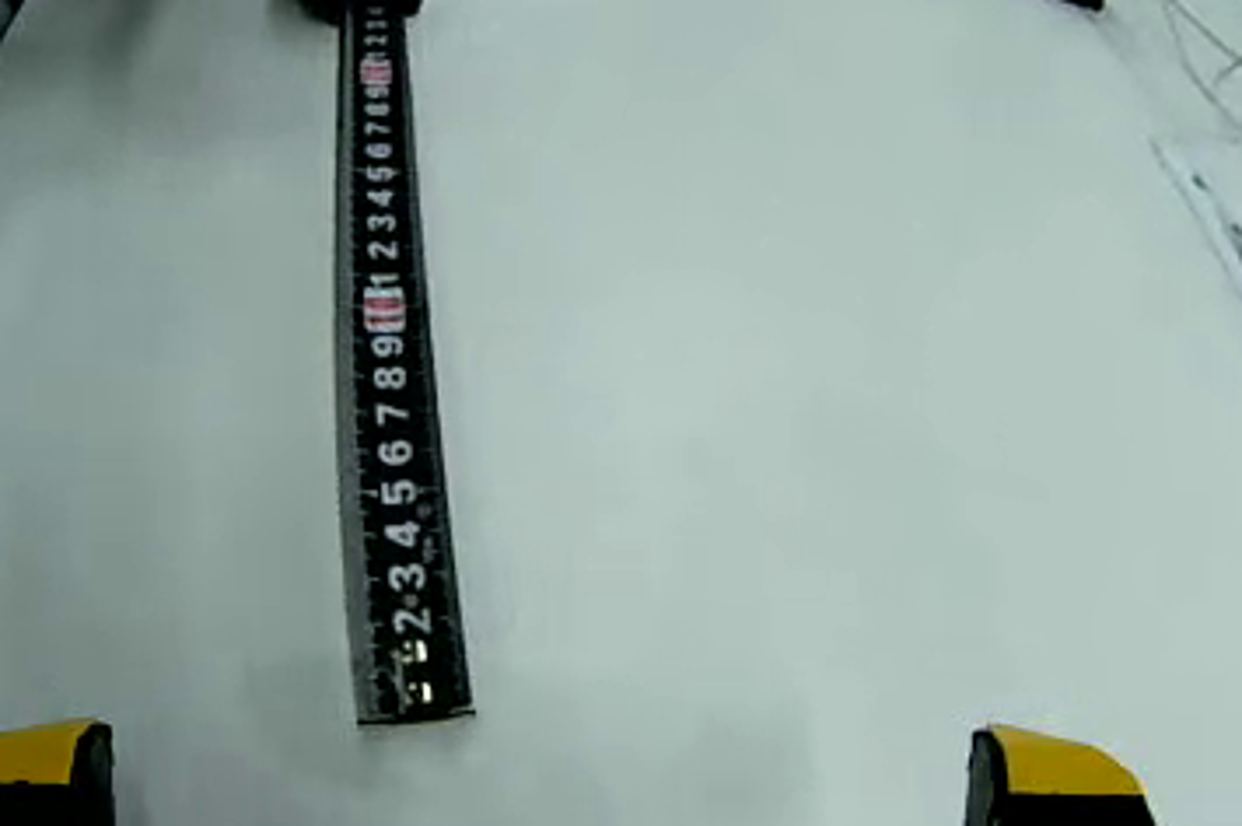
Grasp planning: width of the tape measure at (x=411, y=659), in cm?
2.3 cm

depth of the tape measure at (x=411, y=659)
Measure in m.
0.147 m

